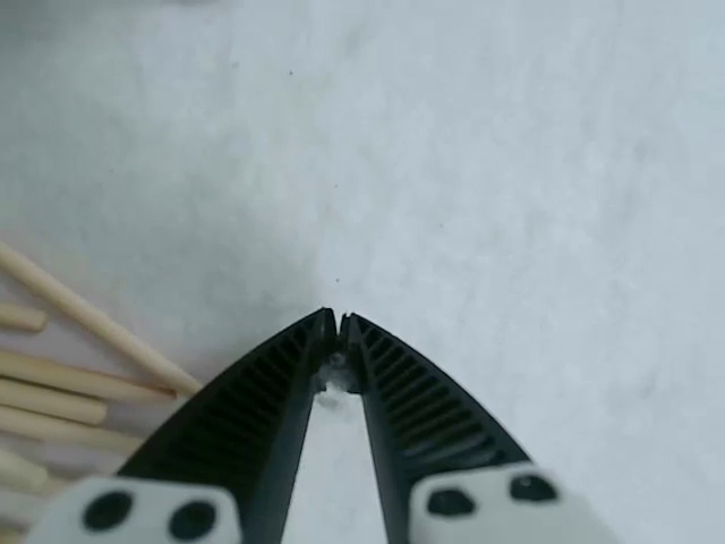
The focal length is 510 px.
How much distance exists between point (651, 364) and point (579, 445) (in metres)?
0.043

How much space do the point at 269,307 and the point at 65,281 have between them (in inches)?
2.41

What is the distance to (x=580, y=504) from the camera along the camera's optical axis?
0.078m

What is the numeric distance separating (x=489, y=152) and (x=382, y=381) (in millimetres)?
111

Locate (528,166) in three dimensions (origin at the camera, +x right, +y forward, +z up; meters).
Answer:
(0.064, 0.192, 0.036)

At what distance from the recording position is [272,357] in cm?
12.1

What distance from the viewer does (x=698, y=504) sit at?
19.9 centimetres

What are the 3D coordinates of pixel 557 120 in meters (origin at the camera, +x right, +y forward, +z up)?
(0.076, 0.195, 0.054)

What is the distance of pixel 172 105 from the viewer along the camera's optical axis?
0.165 meters

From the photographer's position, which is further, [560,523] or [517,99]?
[517,99]

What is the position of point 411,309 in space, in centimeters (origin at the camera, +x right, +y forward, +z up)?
(1.9, 17.9, -1.6)

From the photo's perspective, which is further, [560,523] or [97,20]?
[97,20]

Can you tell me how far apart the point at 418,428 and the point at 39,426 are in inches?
4.55

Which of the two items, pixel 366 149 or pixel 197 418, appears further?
pixel 366 149

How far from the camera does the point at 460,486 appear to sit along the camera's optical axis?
81 mm

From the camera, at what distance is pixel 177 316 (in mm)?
162

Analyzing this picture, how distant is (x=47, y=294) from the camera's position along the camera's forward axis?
15.1cm

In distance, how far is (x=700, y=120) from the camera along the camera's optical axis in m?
0.210

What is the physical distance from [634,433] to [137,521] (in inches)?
7.26

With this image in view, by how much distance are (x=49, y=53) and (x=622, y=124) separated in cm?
20.3

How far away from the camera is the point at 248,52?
171 mm
